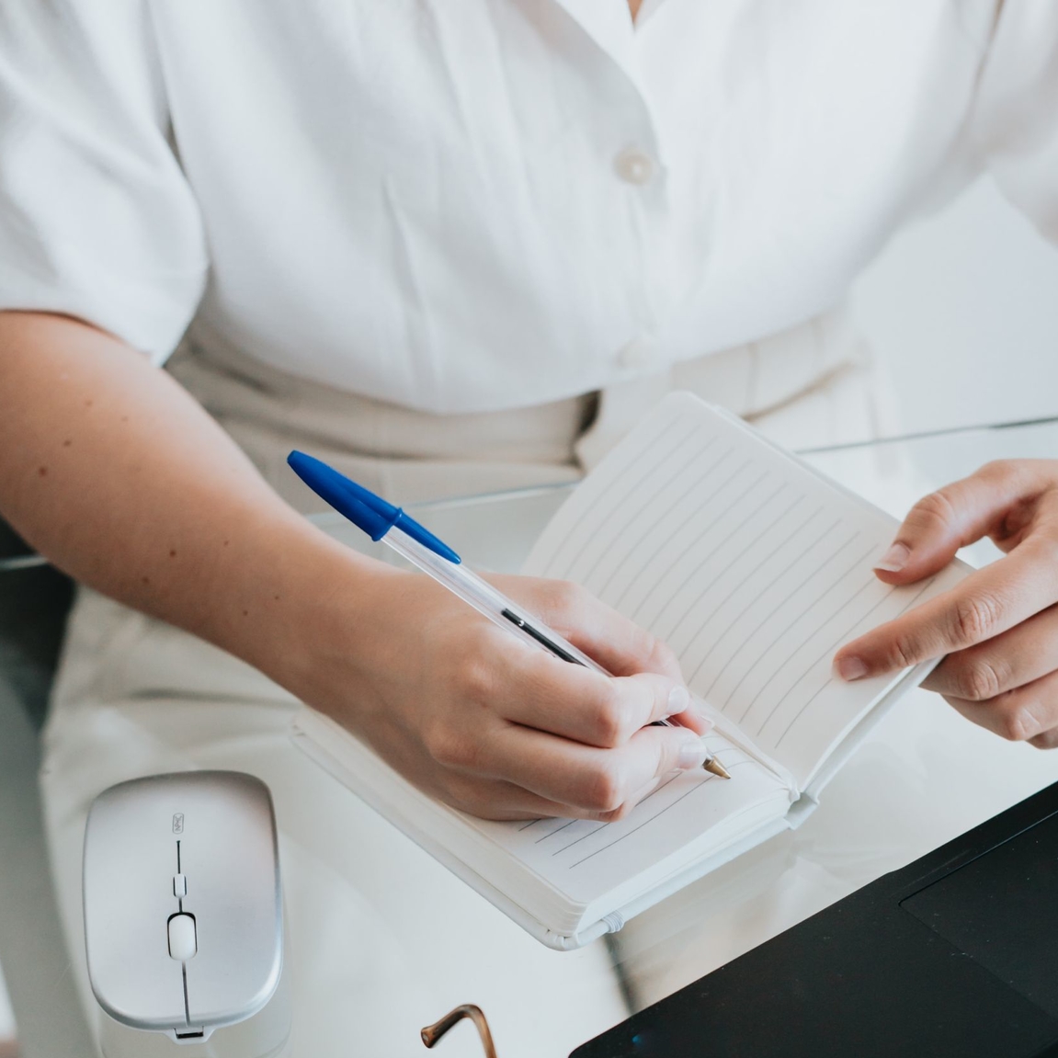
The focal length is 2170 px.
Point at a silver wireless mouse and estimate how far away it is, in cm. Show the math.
Position in the image: (182, 901)
Edge pixels: (182, 1039), (187, 771)
Size in the image = √((187 − 182)² + (1039 − 771)²) = 268 px
Physical size ≈ 7.9 cm
Depth = focal length × physical size ÷ size in the image = 2170 × 7.9 ÷ 268 = 64.0 cm
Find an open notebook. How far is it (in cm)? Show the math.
Position in the image: (734, 653)
Edge pixels: (503, 906), (823, 482)
Size in the image = √((823 − 503)² + (906 − 482)²) = 531 px
Physical size ≈ 17.1 cm
Depth = focal length × physical size ÷ size in the image = 2170 × 17.1 ÷ 531 = 69.9 cm
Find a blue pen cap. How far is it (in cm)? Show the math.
Position in the image: (361, 504)
Edge pixels: (288, 460), (459, 563)
Size in the image = √((459 − 288)² + (563 − 460)²) = 200 px
Physical size ≈ 5.9 cm
Depth = focal length × physical size ÷ size in the image = 2170 × 5.9 ÷ 200 = 64.0 cm
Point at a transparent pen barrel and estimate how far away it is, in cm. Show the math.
Position in the image: (480, 593)
Edge pixels: (386, 535), (609, 673)
Size in the image = √((609 − 386)² + (673 − 535)²) = 262 px
Physical size ≈ 7.8 cm
Depth = focal length × physical size ÷ size in the image = 2170 × 7.8 ÷ 262 = 64.6 cm
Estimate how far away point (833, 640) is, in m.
0.69
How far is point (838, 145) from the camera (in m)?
0.86
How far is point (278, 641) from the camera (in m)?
0.69
